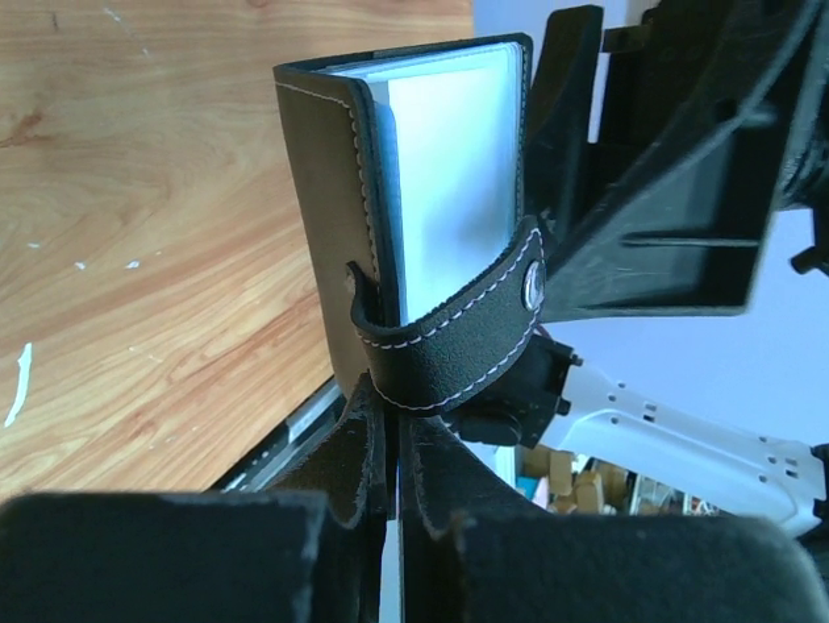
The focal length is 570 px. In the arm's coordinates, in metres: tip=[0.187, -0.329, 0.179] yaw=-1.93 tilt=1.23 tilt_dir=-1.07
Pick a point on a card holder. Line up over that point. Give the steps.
Card holder: pixel (433, 358)
Going straight down, the gripper lands at: (25, 341)
Offset right in the image ≈ -0.026 m (measured parallel to the ground, though from here the point appears right of the landing spot)
Offset up in the image ≈ 0.013 m (measured parallel to the ground, though from here the point appears below the landing spot)
Image right, in the arm's axes = (cos(yaw), sin(yaw)) = (cos(-1.93), sin(-1.93)) = (-0.352, -0.936)
Image up, in the arm's axes = (-sin(yaw), cos(yaw)) = (0.936, -0.352)
Move = offset right × image right + offset up × image up = -0.026 × (-0.352, -0.936) + 0.013 × (0.936, -0.352) = (0.021, 0.020) m
Goal = tip + move = (0.187, -0.329) + (0.021, 0.020) = (0.208, -0.309) m
Length of the move = √(0.021² + 0.020²) = 0.029 m
Already lined up (within 0.02 m)? 0.029 ≥ 0.02, so no
